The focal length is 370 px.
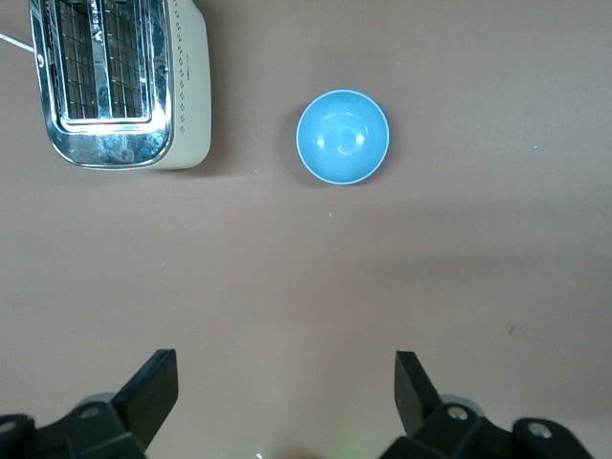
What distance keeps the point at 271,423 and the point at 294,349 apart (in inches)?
6.03

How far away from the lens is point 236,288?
0.637 meters

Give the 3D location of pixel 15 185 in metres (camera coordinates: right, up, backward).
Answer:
(-0.494, 0.082, -0.619)

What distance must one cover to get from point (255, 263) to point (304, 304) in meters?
0.109

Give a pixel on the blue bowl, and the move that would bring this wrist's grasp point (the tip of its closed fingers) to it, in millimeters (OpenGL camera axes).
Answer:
(342, 138), offset (63, 210, -408)

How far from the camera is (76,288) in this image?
64.6 cm

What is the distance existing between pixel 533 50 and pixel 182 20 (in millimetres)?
506

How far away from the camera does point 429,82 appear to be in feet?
1.874

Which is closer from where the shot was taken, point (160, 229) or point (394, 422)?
point (160, 229)

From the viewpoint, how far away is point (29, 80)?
59.0 cm

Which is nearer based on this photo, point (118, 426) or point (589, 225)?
point (118, 426)

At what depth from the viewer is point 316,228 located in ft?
2.022

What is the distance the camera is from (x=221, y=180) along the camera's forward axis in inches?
23.92

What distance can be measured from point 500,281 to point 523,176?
17.6 cm

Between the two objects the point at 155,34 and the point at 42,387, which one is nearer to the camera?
the point at 155,34

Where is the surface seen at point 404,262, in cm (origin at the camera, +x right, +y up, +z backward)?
(16.0, -4.8, -62.0)

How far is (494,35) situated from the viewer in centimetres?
55.5

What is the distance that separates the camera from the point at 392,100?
0.579 metres
